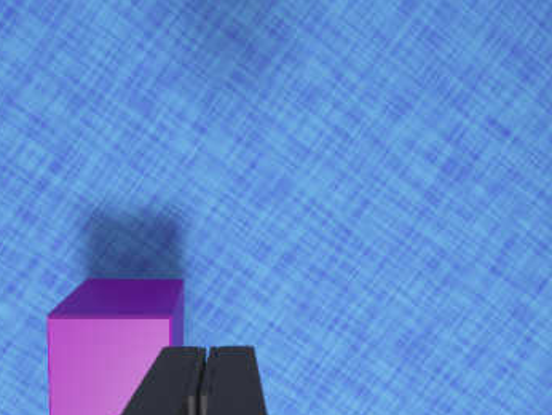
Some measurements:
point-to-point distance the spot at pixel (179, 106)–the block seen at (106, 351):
11.6cm
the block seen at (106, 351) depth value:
18.2cm
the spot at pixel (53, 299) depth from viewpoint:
23.1cm
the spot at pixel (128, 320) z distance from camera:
18.1cm
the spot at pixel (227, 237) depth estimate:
23.6cm
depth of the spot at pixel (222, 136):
23.0cm
